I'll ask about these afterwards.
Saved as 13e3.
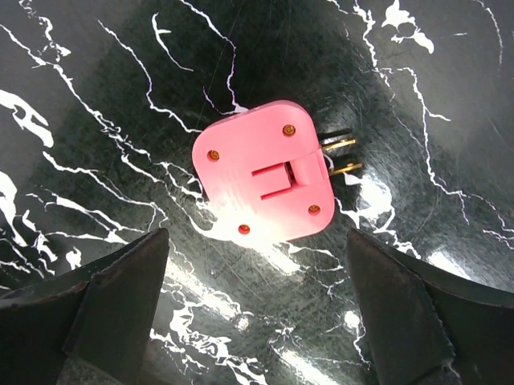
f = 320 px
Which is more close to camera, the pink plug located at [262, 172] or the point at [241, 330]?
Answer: the pink plug located at [262, 172]
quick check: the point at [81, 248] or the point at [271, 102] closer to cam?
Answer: the point at [271, 102]
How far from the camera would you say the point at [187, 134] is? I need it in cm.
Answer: about 15.7 cm
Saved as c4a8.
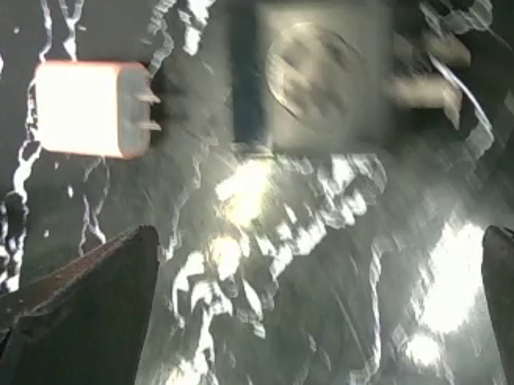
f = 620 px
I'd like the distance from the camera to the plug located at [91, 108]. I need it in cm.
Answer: about 27.9 cm
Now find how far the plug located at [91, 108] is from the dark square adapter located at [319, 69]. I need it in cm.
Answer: about 10.2 cm
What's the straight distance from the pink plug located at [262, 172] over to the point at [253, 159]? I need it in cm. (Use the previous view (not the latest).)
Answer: about 0.8 cm
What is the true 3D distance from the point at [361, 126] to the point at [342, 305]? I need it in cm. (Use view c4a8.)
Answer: about 8.4 cm
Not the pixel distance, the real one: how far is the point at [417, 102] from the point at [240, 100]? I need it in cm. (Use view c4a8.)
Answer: about 8.0 cm
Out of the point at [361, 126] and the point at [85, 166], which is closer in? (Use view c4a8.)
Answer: the point at [361, 126]
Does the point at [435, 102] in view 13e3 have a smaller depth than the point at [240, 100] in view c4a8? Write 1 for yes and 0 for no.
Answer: 1
